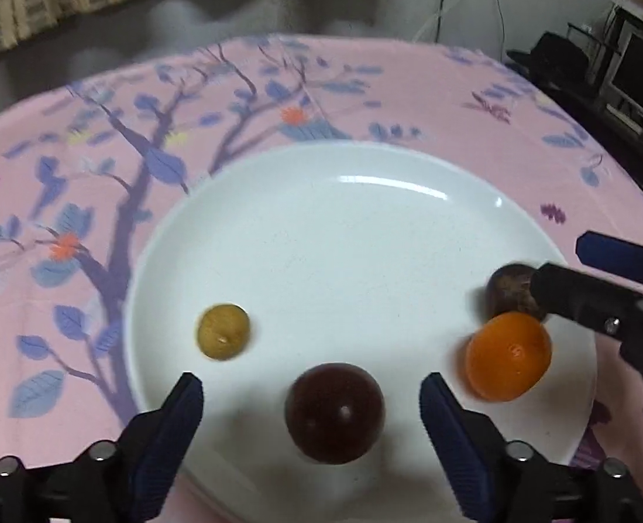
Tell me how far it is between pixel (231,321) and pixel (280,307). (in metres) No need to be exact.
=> 0.04
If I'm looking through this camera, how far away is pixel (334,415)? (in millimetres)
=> 124
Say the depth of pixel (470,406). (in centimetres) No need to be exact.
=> 16
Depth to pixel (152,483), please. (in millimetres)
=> 64
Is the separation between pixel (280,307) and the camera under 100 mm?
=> No
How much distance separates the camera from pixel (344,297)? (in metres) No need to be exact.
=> 0.20
